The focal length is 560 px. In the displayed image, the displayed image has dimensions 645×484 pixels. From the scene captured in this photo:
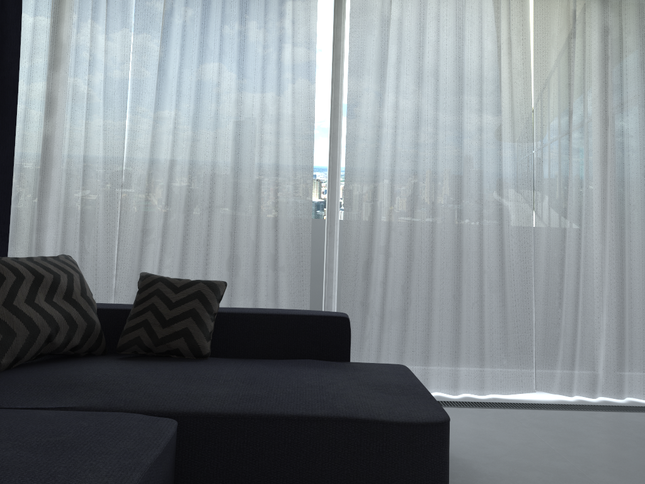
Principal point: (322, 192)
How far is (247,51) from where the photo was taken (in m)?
3.31

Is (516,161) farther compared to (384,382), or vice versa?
(516,161)

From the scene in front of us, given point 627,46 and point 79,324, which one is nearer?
point 79,324

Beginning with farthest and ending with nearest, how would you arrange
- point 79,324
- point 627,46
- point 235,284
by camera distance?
point 627,46
point 235,284
point 79,324

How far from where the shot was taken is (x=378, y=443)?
5.59 feet

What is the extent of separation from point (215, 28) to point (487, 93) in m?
1.69

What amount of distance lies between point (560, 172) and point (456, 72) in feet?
2.78

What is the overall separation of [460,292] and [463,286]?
0.05 m

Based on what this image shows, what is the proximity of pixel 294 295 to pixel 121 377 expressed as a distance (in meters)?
1.40

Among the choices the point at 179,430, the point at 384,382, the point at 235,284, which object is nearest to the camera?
the point at 179,430

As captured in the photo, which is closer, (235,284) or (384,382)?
(384,382)

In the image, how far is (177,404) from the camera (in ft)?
5.69

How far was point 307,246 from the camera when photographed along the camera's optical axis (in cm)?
324

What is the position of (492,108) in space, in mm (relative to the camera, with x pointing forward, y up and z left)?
(3302, 500, -1007)

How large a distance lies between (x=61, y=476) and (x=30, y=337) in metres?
1.09

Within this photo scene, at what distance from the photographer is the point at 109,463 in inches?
50.4

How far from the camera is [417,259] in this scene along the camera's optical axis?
127 inches

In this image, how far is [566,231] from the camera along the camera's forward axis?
3197 mm

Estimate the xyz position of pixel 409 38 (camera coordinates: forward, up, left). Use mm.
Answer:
(3368, 933, -528)

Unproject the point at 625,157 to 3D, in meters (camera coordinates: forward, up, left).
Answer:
(3.30, 0.21, -1.80)

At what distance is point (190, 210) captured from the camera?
10.5ft

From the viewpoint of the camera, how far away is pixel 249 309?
262 cm

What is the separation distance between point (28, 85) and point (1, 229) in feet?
2.79
